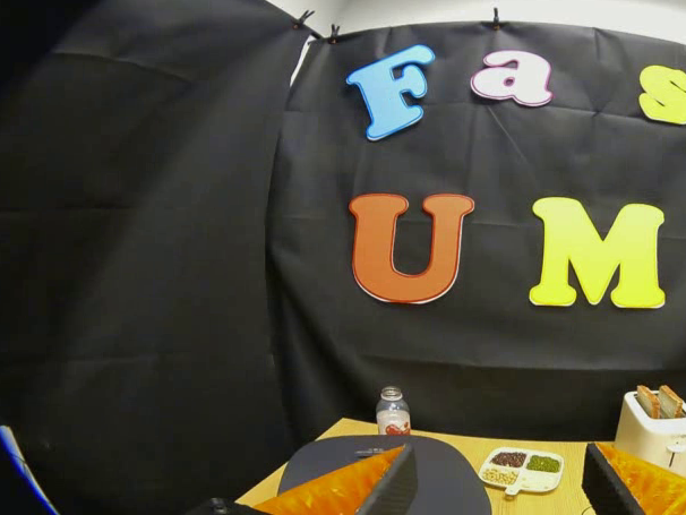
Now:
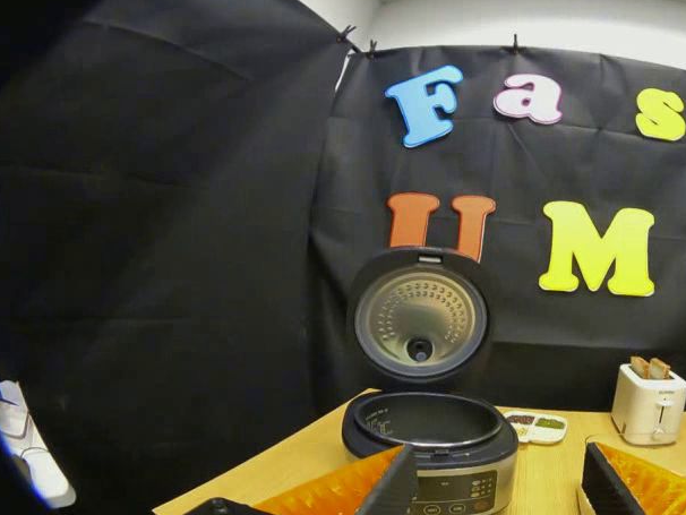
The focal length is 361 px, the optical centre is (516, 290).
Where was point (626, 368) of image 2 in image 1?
[631, 398]
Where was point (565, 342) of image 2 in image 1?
[562, 364]
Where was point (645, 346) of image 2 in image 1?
[654, 367]
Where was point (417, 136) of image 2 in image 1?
[382, 126]
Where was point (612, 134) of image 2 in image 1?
[613, 117]
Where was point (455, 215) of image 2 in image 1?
[427, 218]
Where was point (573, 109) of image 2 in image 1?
[565, 88]
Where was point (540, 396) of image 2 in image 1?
[533, 428]
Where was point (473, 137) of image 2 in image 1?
[448, 125]
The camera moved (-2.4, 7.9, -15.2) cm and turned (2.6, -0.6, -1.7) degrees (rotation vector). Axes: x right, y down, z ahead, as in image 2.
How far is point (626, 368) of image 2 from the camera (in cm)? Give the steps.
Same point in image 1: (631, 398)
Lens distortion: too large to triangulate
Depth by eye ~ 79.0 cm
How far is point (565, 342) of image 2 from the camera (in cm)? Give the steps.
Same point in image 1: (562, 364)
Lens distortion: too large to triangulate
Depth by eye ~ 98.7 cm
